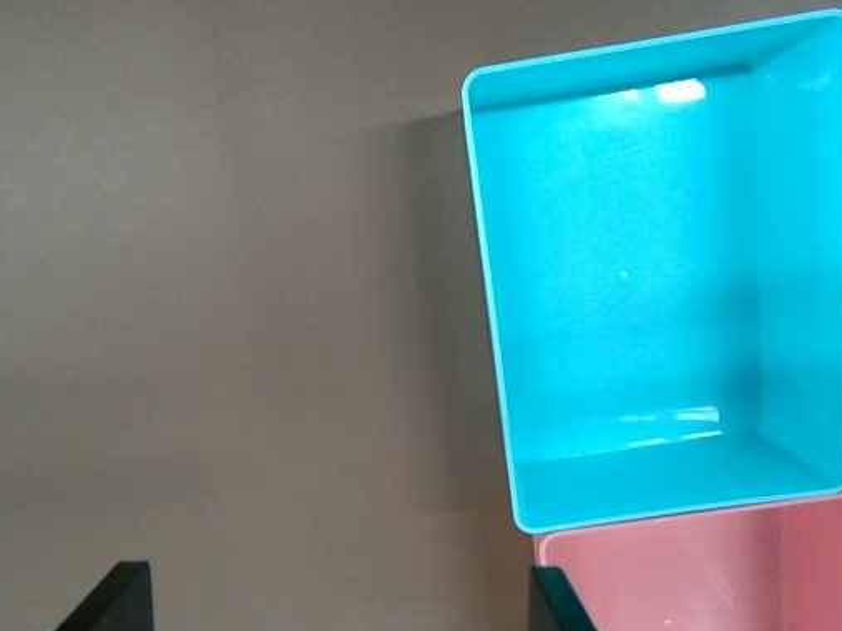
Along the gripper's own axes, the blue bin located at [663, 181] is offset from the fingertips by 22.9 cm to the right, 14.8 cm up and 35.4 cm forward.
